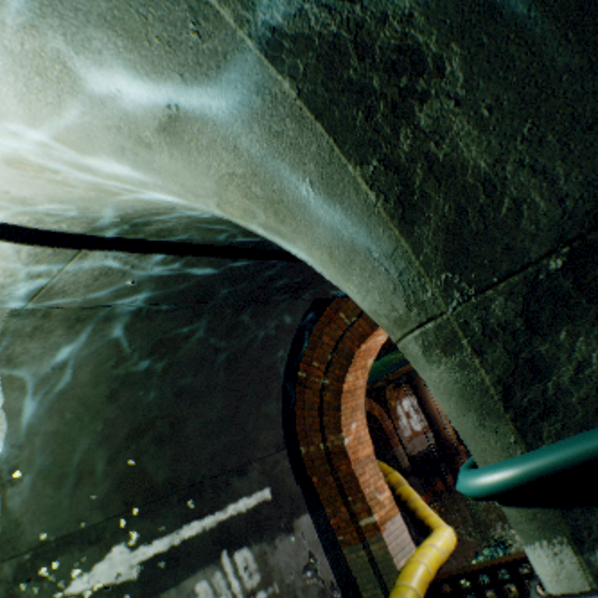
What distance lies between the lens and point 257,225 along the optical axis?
7.88 ft

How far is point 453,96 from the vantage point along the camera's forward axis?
176 cm

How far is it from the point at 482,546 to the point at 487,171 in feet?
32.1

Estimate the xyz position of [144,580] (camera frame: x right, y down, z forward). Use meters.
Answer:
(-1.57, 2.89, 5.72)

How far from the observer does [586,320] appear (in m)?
1.78

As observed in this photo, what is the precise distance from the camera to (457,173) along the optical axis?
1.85 m

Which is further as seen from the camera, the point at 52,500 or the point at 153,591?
the point at 153,591

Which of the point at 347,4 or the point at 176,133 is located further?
the point at 176,133

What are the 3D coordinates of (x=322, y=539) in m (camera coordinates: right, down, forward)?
(0.34, 3.44, 7.87)

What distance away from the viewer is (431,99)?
1.79m

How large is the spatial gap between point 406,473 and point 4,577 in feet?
85.3

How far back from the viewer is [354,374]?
8.27 m

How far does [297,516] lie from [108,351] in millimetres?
3845

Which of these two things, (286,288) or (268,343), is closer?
(286,288)

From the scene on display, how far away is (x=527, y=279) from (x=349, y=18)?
96 centimetres

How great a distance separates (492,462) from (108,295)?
3.41 meters

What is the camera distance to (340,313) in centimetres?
792

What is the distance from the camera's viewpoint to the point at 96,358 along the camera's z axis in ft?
17.5

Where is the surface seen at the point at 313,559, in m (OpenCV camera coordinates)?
(0.20, 3.58, 7.57)

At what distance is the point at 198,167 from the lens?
2.24 metres

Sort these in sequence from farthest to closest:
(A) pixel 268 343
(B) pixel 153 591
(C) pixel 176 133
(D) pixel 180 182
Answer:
(A) pixel 268 343 → (B) pixel 153 591 → (D) pixel 180 182 → (C) pixel 176 133

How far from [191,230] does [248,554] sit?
4424mm

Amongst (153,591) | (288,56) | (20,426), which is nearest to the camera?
(288,56)
